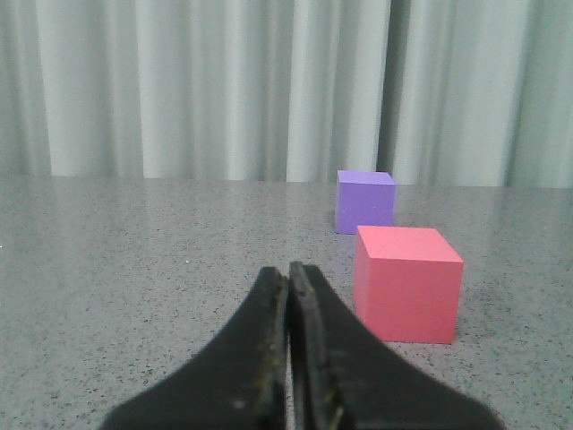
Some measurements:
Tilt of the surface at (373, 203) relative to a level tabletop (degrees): 89
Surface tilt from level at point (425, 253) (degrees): 1
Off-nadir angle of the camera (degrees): 72
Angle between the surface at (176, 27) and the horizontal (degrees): 90
